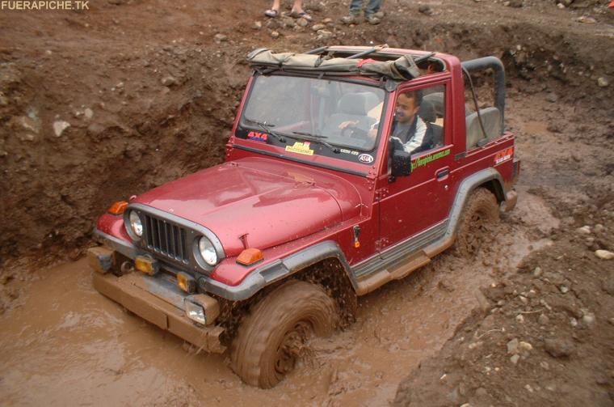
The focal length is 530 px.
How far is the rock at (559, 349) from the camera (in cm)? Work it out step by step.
Edges: (543, 346), (573, 349)
Actual span ≈ 19.1 cm
Span in pixels = √((573 − 543)² + (349 − 346)²) = 30 px
Distance = focal length × actual span ÷ span in pixels = 530 × 19.1 ÷ 30 = 337.4 cm
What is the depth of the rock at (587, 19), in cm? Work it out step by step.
Edges: (576, 19), (596, 21)
Actual span ≈ 37.3 cm
Span in pixels = √((596 − 576)² + (21 − 19)²) = 20 px
Distance = focal length × actual span ÷ span in pixels = 530 × 37.3 ÷ 20 = 988.5 cm
